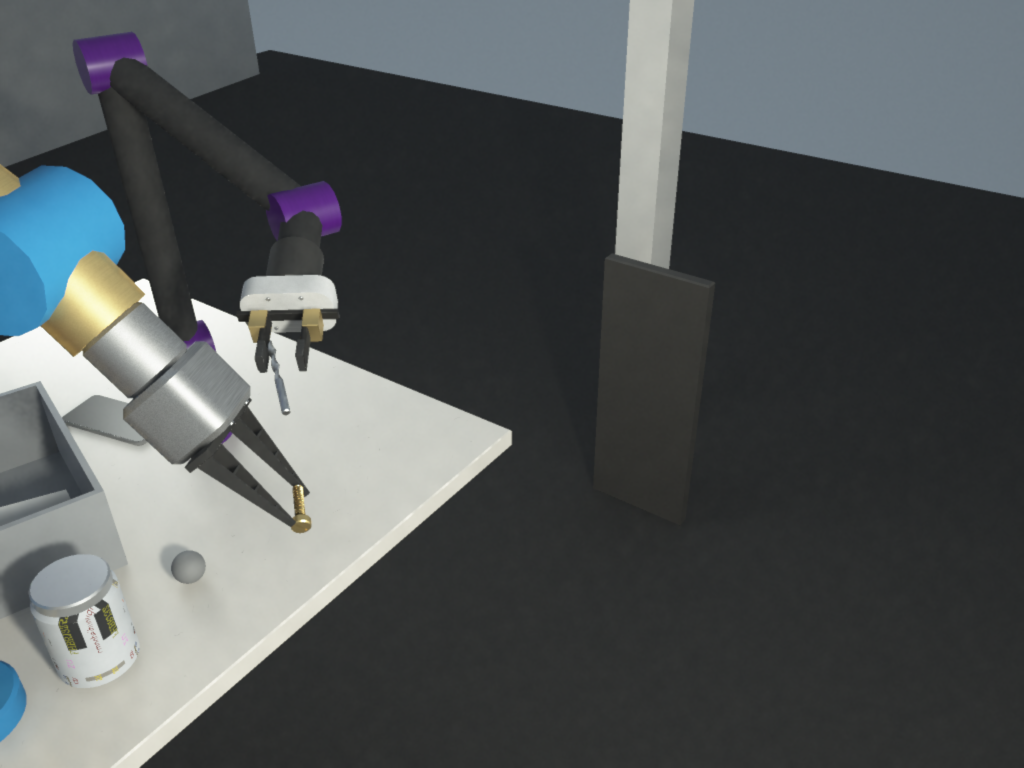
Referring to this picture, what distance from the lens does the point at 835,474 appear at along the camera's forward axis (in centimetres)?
263.7

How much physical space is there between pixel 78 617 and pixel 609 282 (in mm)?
1531

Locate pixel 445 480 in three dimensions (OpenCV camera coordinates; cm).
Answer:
(-9.3, 13.5, 128.5)

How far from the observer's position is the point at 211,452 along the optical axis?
62.2 centimetres

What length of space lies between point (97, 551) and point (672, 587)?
1500 mm

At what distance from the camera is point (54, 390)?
1484mm

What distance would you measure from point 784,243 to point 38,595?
11.559 ft

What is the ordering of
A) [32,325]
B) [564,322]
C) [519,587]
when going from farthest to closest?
[564,322] > [519,587] > [32,325]

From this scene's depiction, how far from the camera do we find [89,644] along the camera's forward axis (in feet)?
3.14

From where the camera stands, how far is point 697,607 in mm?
2221

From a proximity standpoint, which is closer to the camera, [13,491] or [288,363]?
[13,491]

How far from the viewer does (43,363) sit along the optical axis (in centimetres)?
155.4

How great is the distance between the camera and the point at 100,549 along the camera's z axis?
112.0cm

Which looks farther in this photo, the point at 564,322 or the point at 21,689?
the point at 564,322

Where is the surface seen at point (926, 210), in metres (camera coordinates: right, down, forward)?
(1.911, -0.800, 4.221)

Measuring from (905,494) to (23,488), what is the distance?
2.20 m

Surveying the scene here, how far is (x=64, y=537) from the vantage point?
42.63 inches

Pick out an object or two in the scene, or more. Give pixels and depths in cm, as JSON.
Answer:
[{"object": "phone", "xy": [103, 419], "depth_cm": 140.1}, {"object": "ball", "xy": [188, 567], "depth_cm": 110.1}]
